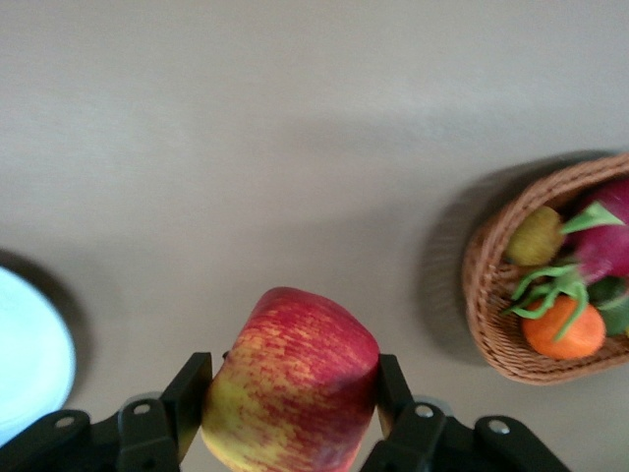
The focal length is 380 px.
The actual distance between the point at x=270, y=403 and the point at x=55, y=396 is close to 35.2 centimetres.
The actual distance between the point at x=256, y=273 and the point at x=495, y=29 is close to 34.4 centimetres.
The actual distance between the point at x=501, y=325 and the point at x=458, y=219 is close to 13.6 centimetres.
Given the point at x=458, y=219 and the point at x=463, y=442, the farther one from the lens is the point at x=458, y=219.
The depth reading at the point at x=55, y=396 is 36.1 centimetres.
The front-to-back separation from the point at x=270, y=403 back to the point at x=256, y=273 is 27.3 centimetres.
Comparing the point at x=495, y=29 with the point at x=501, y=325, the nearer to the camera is the point at x=495, y=29.
